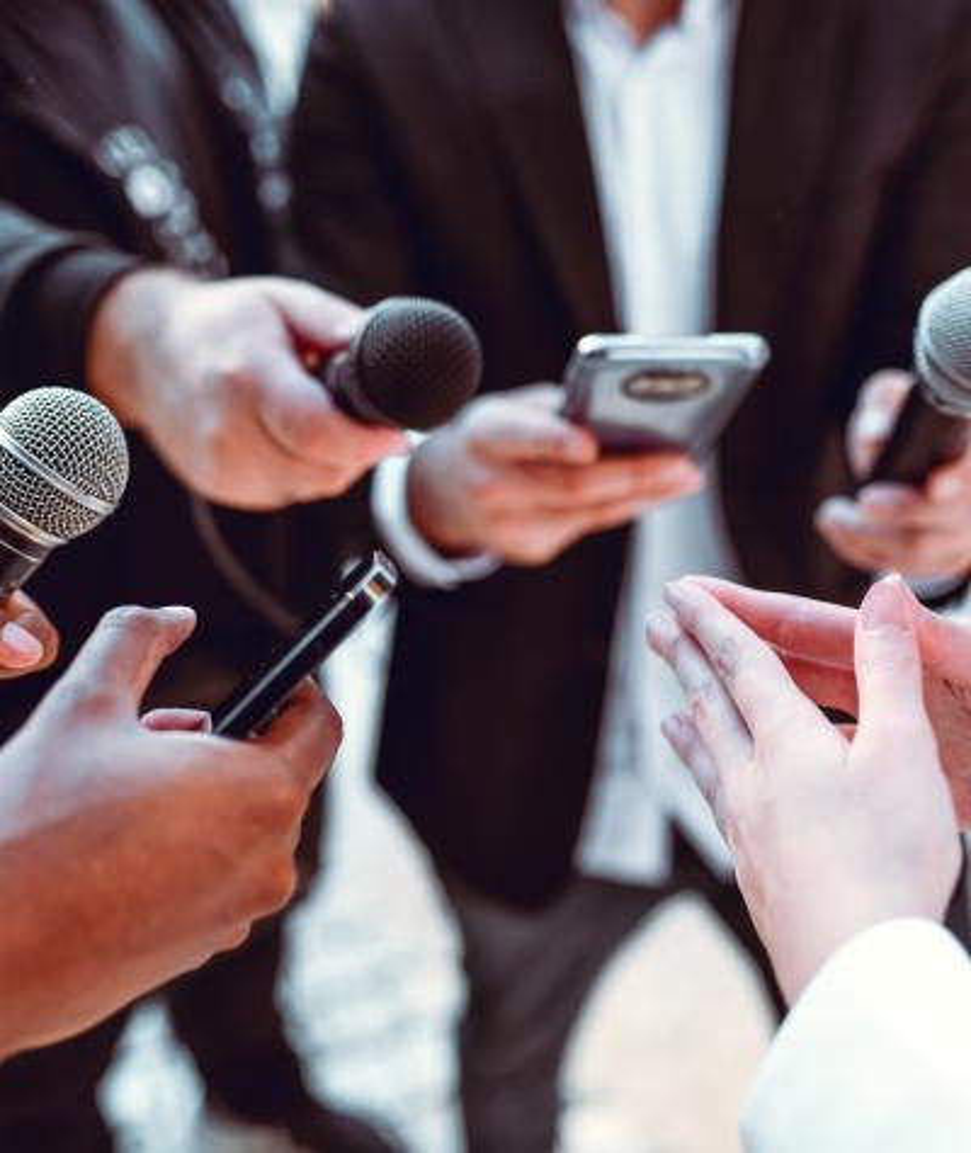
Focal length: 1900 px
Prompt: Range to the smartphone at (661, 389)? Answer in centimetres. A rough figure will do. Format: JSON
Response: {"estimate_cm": 84}

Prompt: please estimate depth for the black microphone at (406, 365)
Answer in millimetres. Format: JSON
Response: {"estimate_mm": 742}

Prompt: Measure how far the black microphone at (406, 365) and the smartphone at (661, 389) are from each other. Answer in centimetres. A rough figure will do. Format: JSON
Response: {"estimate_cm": 15}

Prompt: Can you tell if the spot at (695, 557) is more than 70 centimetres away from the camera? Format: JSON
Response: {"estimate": true}

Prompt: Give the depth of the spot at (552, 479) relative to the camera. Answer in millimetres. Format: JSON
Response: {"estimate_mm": 929}

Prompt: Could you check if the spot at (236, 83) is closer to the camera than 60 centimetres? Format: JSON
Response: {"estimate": false}

